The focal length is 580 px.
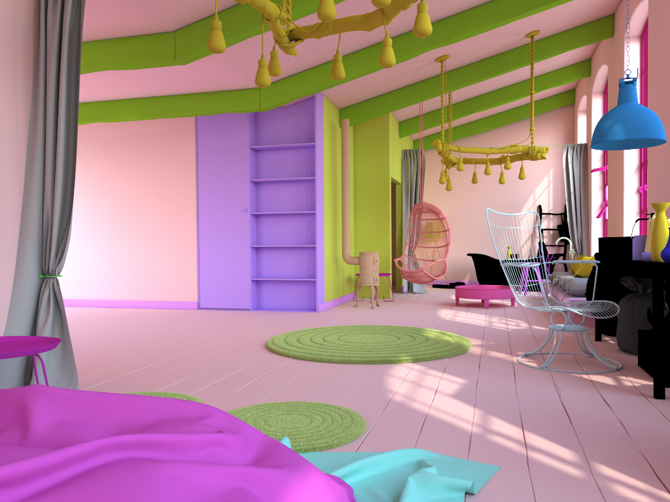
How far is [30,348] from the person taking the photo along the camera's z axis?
9.69 feet

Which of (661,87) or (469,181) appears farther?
(469,181)

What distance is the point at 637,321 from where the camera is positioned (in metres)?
4.82

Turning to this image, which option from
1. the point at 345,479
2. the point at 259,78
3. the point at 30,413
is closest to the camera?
the point at 30,413

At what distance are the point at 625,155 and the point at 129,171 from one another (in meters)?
6.98

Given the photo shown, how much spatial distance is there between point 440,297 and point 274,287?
3182 millimetres

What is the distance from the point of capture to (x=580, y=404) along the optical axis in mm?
3373

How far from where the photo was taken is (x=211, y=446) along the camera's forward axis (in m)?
1.69

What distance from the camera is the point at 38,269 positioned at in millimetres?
3707

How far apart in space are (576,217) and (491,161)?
2678 mm

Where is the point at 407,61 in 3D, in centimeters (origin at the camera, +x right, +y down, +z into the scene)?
(97, -264, 781)

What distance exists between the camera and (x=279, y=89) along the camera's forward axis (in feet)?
23.8

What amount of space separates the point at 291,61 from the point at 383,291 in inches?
178

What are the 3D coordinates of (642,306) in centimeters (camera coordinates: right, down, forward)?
(256, 40, 483)

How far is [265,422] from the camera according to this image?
300cm

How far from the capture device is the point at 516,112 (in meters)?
12.3

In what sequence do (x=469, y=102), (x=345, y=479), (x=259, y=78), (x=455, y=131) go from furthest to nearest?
1. (x=455, y=131)
2. (x=469, y=102)
3. (x=259, y=78)
4. (x=345, y=479)

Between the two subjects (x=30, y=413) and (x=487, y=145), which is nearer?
(x=30, y=413)

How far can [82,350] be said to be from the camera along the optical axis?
529cm

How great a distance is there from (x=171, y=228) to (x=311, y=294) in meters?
2.32

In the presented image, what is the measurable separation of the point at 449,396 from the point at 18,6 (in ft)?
11.9

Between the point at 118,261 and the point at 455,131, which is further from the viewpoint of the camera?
the point at 455,131

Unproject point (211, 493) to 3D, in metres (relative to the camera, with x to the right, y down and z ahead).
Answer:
(-0.32, 0.61, 1.50)
